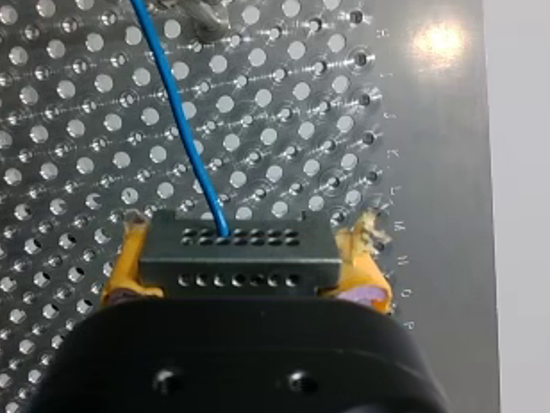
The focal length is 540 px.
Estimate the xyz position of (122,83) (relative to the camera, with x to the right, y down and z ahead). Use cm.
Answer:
(-8.1, -6.5, 28.3)

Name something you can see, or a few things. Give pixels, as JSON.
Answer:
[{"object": "blue cable", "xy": [177, 108]}, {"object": "black connector", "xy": [231, 247]}]

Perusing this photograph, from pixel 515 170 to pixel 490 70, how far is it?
0.206ft

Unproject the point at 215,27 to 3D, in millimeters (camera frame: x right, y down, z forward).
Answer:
(-33, -97, 293)

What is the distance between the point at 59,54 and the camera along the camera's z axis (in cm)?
27.6

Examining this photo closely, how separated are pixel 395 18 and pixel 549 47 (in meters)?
0.094

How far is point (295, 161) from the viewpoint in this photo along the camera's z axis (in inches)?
12.44

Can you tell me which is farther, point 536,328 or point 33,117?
point 536,328

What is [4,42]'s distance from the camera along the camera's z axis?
272 millimetres

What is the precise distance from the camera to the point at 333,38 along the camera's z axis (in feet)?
0.981

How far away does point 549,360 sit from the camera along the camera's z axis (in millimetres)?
369

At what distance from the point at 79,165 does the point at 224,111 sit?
0.282 ft

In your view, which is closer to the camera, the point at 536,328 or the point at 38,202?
the point at 38,202

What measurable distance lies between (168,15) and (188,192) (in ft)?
0.319

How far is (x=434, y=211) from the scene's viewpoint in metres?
0.325

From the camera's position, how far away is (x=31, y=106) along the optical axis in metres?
0.281

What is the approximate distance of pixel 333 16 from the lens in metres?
0.296
